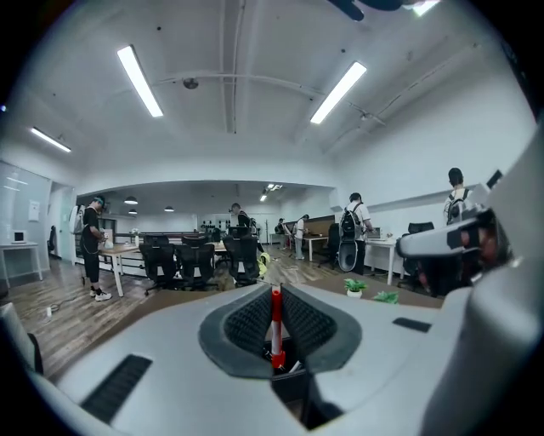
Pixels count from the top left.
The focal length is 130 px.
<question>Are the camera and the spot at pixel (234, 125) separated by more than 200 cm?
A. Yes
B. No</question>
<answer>A.</answer>
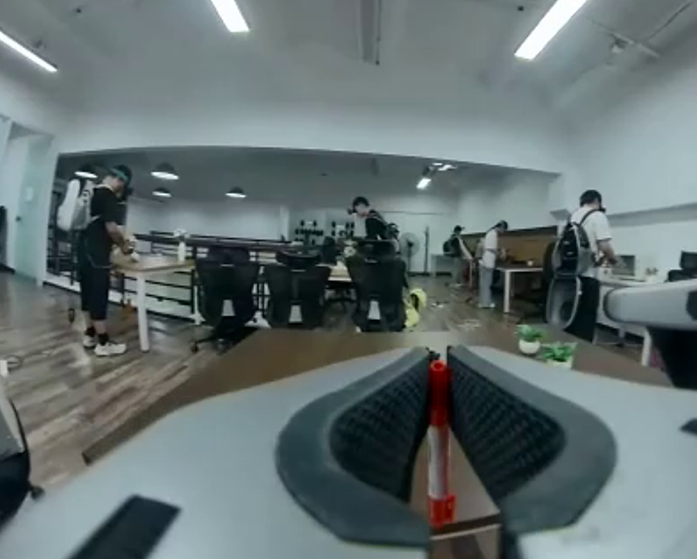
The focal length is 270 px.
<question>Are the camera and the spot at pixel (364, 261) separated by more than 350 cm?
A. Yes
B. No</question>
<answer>B.</answer>
